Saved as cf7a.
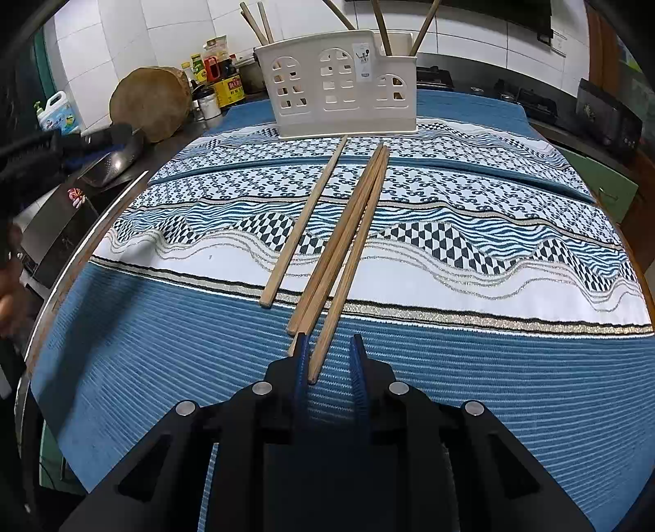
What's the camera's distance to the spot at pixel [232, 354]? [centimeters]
13.8 cm
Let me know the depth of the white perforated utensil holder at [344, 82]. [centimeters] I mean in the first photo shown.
23.1 cm
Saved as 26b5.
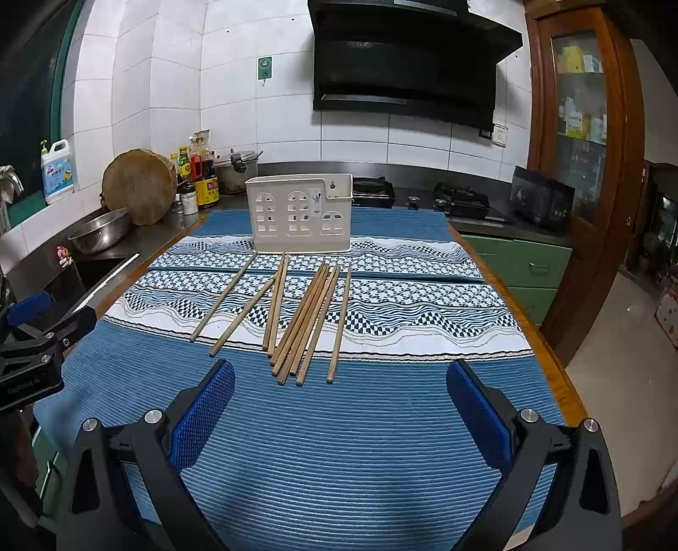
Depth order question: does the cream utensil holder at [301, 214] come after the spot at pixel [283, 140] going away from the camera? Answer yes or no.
no
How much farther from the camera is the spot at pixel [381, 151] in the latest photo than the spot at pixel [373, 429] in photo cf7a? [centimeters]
109.3 cm
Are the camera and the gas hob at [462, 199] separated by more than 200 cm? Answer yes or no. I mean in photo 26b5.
no
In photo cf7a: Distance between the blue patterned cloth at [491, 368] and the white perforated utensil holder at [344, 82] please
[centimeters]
31.4 cm
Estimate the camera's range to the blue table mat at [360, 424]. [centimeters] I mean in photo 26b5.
21.5 cm
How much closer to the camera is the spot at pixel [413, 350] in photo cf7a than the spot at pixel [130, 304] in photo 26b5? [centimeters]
22.8 cm
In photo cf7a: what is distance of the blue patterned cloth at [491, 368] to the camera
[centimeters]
10.8 cm
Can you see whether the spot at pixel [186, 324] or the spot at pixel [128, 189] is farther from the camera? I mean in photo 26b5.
the spot at pixel [128, 189]
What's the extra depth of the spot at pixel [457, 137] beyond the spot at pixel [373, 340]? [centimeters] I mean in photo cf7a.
12.2 cm
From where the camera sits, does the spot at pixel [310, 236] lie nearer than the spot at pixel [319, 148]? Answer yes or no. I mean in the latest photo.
yes
